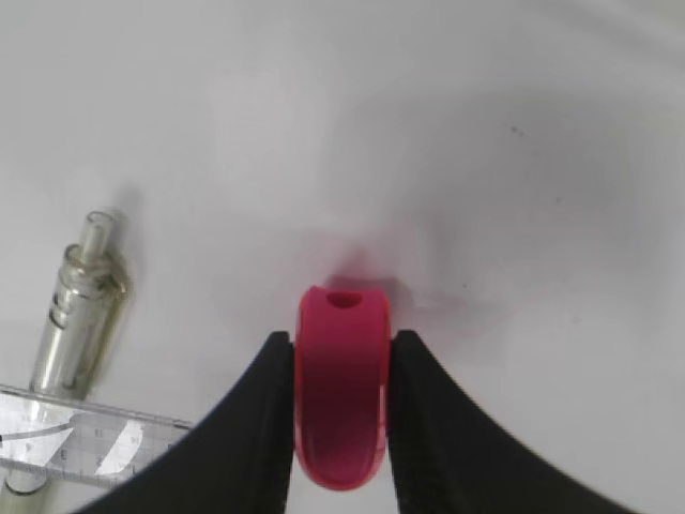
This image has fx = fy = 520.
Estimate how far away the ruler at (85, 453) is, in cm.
16.0
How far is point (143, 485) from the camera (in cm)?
6.5
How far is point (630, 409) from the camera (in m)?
0.14
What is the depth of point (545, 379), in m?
0.14
